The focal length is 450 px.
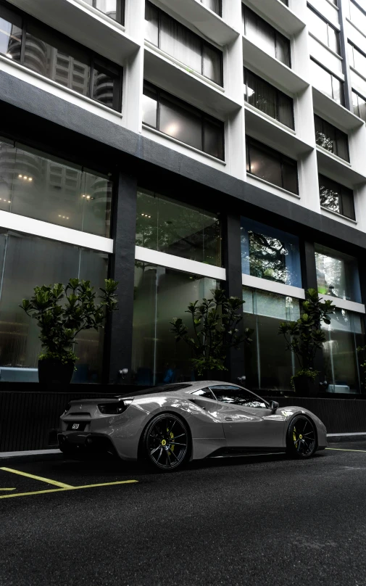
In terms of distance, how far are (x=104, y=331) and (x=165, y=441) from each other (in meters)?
6.83

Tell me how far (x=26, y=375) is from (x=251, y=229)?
34.9 feet

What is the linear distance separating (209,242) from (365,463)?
10232mm

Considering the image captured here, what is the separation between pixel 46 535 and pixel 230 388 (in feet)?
14.5

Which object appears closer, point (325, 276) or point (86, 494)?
point (86, 494)

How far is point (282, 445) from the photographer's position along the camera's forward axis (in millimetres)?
7219

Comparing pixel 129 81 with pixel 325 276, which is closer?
pixel 129 81

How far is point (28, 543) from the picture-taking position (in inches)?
118

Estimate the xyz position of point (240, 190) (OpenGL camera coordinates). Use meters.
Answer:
(2.07, 3.70, -16.16)

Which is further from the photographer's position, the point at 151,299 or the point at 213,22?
the point at 213,22

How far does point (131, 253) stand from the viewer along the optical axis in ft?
43.2

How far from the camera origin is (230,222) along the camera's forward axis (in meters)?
16.6

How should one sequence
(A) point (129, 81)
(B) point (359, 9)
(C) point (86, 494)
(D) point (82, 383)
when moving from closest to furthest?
(C) point (86, 494)
(D) point (82, 383)
(A) point (129, 81)
(B) point (359, 9)

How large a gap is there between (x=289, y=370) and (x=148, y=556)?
15.2m

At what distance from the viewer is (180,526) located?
11.3ft

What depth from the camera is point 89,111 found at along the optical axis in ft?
41.6

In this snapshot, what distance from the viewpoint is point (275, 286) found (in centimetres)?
1772

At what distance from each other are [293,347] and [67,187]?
30.4 ft

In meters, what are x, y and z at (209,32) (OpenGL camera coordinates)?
(1.03, 10.05, -17.27)

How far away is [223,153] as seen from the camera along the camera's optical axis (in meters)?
17.3

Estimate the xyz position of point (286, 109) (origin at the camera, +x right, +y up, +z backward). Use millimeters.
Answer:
(4738, 8399, -20453)

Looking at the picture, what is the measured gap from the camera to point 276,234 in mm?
18844

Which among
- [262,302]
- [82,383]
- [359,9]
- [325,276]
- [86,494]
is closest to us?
[86,494]
